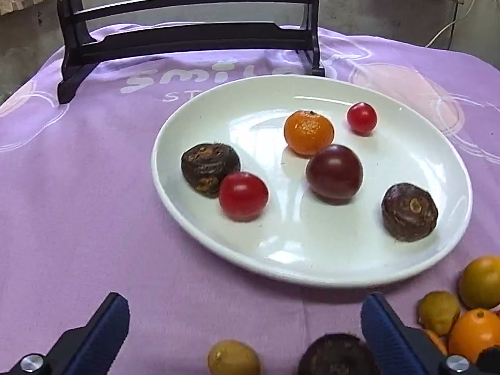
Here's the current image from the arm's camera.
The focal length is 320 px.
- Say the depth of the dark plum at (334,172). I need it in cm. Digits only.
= 21.4
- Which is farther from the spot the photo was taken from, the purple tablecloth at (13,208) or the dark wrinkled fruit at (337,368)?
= purple tablecloth
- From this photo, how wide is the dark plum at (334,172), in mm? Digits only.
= 42
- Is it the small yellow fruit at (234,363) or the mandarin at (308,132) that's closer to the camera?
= small yellow fruit
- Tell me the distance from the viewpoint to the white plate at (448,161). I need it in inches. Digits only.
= 9.4
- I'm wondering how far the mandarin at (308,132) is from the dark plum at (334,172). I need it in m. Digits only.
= 0.054
